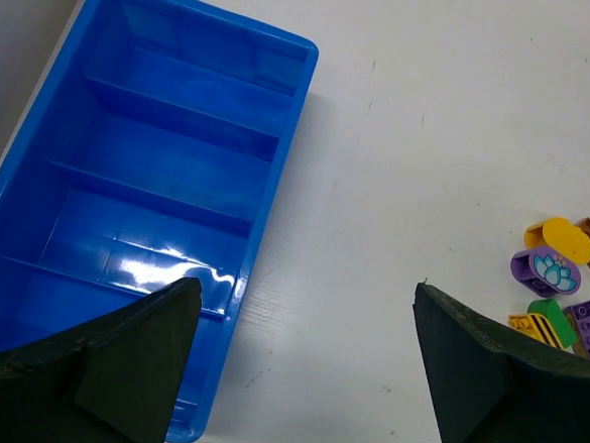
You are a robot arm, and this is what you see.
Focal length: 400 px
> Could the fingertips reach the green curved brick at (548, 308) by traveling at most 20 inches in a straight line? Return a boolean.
True
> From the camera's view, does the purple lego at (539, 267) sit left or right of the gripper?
Right.
